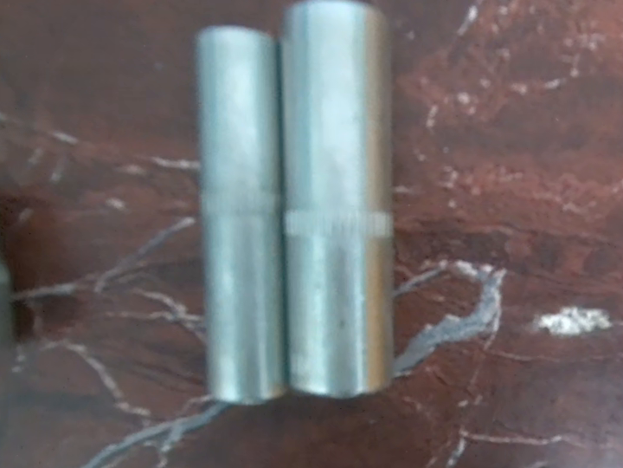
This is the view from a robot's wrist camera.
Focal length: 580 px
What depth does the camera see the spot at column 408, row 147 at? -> approximately 0.091 m
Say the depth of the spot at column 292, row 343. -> approximately 0.083 m
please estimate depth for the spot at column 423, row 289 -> approximately 0.090 m
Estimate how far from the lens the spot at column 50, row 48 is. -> approximately 0.100 m
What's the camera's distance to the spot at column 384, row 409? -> approximately 0.091 m
